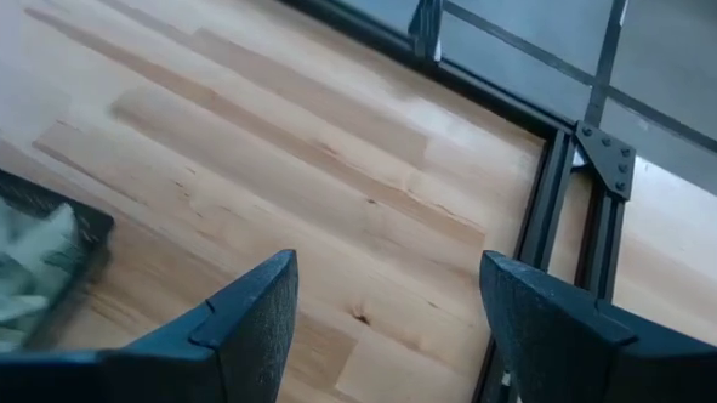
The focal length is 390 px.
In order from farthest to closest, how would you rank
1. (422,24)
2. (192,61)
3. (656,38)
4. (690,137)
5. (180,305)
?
(656,38) > (690,137) > (422,24) > (192,61) > (180,305)

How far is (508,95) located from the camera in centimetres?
36.8

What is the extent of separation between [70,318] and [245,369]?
232 mm

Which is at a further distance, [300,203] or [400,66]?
[400,66]

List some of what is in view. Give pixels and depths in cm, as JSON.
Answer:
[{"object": "basket", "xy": [37, 264], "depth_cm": 19.9}]

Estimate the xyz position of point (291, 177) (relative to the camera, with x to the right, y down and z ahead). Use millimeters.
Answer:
(-52, -18, 305)

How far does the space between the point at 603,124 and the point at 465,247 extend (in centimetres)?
169.3

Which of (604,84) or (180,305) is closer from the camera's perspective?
(180,305)

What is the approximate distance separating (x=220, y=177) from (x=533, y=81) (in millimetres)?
1702

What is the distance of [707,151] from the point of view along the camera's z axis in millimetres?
1714

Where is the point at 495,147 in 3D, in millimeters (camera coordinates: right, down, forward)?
(125, -49, 358)

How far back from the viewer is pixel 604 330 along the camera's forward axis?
0.06 m

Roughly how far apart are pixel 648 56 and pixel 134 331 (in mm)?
2433

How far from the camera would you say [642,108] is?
1749 millimetres

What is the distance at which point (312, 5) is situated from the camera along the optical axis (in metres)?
0.37

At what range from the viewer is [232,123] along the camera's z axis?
0.31 metres

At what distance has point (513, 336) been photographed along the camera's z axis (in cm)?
8.8

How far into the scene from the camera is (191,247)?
26.9 centimetres
